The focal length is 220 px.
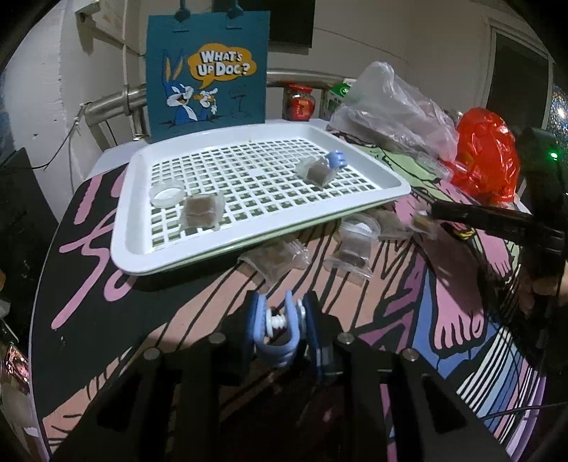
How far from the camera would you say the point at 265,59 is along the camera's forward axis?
0.353 meters

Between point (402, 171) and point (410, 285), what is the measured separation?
0.870ft

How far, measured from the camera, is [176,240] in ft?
0.566

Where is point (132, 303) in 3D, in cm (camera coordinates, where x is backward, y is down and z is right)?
(-13.7, 5.0, -11.6)

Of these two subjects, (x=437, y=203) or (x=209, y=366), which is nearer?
(x=209, y=366)

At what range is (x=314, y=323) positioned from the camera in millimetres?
91

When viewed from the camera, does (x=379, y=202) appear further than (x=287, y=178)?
No

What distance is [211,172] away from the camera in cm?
26.1

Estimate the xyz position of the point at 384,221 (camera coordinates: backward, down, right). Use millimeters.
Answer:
(-215, -19, 111)

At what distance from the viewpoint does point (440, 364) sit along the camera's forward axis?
0.114 meters

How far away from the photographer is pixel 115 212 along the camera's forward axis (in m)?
0.210

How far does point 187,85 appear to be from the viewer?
0.333 metres

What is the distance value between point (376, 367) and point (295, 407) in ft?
0.237

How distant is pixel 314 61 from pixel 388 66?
1515mm

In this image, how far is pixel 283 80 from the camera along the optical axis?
0.486 meters

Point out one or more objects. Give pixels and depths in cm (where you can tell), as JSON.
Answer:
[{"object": "brown-filled packet", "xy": [200, 211], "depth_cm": 17.8}, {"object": "blue clip", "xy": [277, 330]}, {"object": "white tray", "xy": [141, 198], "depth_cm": 20.6}, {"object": "counter", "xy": [355, 309], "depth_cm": 15.3}, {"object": "round lid", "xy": [166, 193], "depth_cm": 21.8}]

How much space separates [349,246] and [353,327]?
6.7 cm

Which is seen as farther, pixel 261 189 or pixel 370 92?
pixel 370 92
